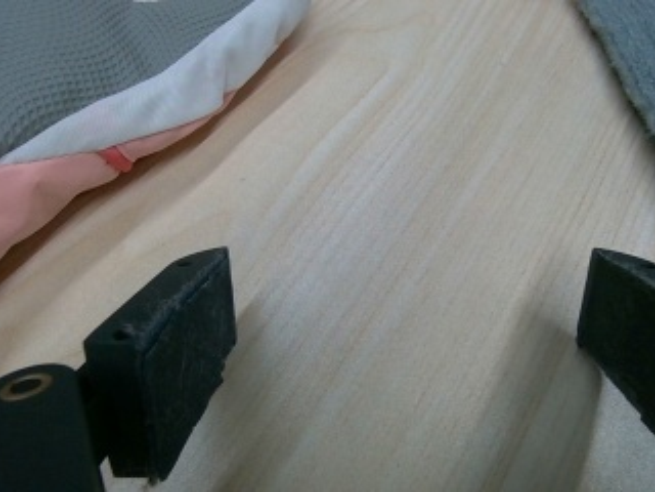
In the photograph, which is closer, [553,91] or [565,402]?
[565,402]

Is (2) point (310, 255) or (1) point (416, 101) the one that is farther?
(1) point (416, 101)

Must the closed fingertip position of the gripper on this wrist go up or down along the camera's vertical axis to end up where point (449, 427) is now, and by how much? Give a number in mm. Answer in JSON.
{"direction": "down", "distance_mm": 31}

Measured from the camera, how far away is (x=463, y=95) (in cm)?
13.7

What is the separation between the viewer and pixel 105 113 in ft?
0.36

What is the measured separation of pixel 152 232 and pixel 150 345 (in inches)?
2.53

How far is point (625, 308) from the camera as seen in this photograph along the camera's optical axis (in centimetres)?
7.4

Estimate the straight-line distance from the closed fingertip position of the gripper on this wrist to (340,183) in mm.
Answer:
32

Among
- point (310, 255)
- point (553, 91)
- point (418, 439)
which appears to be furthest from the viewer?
point (553, 91)

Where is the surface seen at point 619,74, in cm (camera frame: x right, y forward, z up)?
(9.4, 13.4, 5.5)

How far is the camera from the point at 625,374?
0.07 metres

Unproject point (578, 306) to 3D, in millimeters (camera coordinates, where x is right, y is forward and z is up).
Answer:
(61, 102, -15)

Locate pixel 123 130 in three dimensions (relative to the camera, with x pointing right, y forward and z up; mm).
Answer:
(-49, 113, 28)

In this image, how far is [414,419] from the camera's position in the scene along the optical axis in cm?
9.4

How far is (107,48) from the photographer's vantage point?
11.5 centimetres

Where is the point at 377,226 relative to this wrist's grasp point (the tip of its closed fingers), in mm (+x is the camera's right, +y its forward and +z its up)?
(-7, 5, 13)

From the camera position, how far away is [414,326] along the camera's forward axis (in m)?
0.10

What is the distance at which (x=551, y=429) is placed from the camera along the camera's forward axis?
0.296 feet

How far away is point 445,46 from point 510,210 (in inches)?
2.65

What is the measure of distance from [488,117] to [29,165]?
4.72 inches

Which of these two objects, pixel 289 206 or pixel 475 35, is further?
pixel 475 35

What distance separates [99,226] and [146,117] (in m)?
0.03

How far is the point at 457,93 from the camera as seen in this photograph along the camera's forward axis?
5.41 inches

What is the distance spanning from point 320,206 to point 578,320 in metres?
0.07

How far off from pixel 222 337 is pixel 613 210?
0.10 m

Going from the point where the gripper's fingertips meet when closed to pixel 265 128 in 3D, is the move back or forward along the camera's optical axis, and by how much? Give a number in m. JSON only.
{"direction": "forward", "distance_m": 0.023}

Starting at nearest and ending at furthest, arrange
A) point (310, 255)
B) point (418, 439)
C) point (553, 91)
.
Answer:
point (418, 439)
point (310, 255)
point (553, 91)
